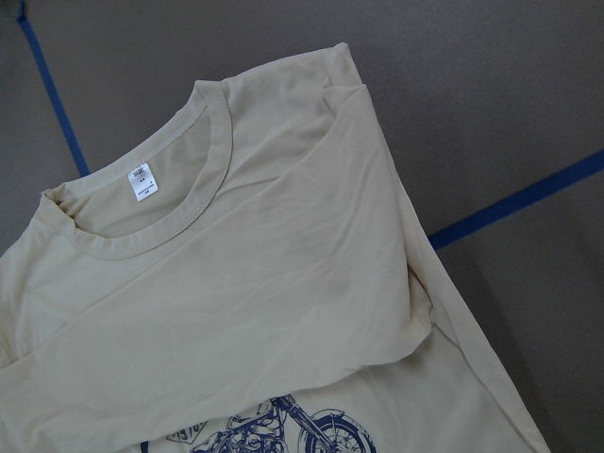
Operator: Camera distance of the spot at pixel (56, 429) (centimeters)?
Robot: 36.1 cm.
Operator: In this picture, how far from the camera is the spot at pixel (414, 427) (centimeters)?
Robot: 27.5 cm.
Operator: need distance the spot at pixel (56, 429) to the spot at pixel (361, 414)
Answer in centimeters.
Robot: 25.9 cm.
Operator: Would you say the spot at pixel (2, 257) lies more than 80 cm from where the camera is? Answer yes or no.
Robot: No.
